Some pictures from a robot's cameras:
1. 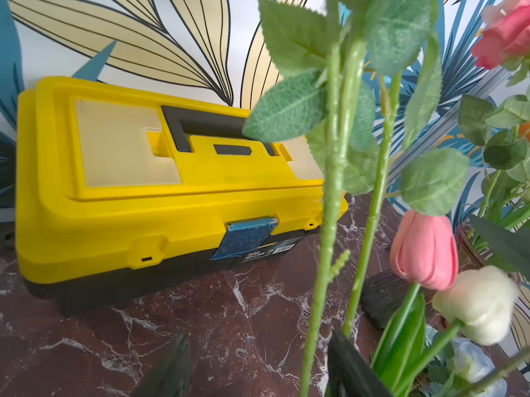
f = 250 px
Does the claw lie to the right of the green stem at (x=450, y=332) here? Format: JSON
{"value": false}
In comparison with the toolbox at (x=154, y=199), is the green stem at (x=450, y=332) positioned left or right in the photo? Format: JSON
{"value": "right"}
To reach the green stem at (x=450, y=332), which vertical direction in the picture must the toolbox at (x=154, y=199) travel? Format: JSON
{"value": "down"}
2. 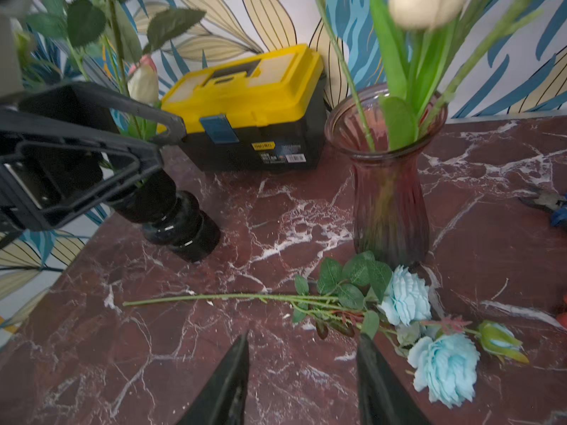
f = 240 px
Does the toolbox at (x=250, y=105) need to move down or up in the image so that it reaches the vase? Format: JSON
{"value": "down"}
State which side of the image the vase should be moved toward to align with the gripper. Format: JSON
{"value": "left"}
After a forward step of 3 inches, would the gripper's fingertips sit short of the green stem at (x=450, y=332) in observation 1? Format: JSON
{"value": false}
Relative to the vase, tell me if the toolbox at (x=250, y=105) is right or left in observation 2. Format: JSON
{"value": "left"}
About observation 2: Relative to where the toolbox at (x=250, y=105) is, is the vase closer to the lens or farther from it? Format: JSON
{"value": "closer"}
